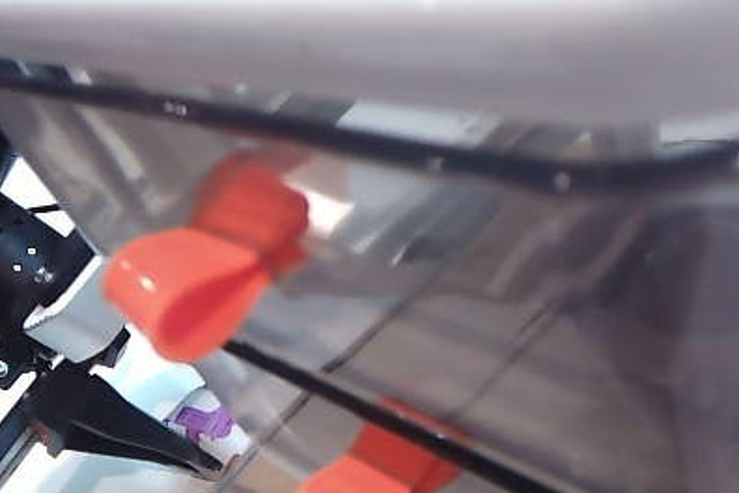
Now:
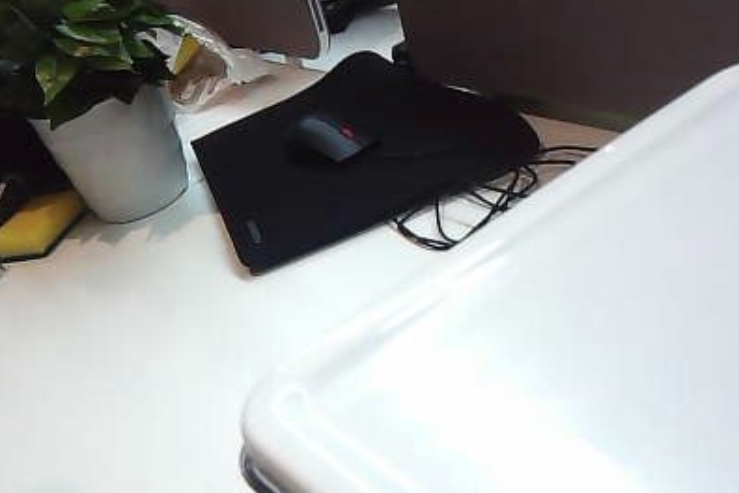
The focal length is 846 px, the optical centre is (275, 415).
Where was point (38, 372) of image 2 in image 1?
hidden
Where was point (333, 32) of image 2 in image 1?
out of view
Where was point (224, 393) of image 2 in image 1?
hidden
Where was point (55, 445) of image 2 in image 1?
hidden
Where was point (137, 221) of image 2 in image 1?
hidden
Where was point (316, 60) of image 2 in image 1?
out of view
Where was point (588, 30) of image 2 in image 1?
out of view
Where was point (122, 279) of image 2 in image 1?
hidden
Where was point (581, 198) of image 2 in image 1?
out of view
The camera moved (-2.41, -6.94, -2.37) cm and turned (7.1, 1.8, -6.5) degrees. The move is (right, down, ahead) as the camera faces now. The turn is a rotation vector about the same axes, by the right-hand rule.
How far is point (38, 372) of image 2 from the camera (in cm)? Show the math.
Same point in image 1: hidden, so can't triangulate
Estimated depth ≈ 75.4 cm
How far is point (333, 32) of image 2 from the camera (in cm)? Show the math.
Same point in image 1: out of view, so can't triangulate
Estimated depth ≈ 124.8 cm
